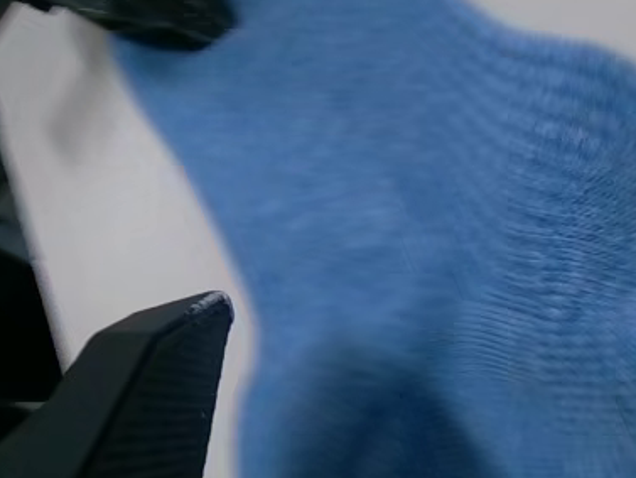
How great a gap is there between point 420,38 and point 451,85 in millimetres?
23

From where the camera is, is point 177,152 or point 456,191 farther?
point 177,152

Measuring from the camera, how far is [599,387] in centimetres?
8.3

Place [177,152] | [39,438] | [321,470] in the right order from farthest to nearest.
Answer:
[177,152]
[321,470]
[39,438]

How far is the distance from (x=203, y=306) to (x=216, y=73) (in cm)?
11.0

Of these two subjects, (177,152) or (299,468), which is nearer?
(299,468)

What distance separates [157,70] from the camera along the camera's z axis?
0.204 m

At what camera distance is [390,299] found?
4.54 inches

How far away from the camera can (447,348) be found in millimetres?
103

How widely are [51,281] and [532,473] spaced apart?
0.575ft

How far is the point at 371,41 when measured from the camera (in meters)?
0.151

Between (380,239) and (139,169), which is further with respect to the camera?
(139,169)

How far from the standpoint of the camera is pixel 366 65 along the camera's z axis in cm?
15.0

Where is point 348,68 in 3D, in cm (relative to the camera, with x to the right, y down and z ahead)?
(0.7, -4.0, 15.4)

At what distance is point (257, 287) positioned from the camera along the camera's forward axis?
0.141 meters

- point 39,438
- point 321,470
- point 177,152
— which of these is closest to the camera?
point 39,438

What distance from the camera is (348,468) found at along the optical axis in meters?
0.104

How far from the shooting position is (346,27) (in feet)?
0.517

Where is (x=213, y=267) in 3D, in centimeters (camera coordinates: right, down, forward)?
(-2.6, 0.7, 17.1)

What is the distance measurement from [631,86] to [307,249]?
73 millimetres

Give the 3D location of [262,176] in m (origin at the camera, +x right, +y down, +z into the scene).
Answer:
(-0.013, -0.015, 0.165)

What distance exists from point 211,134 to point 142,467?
0.123 metres
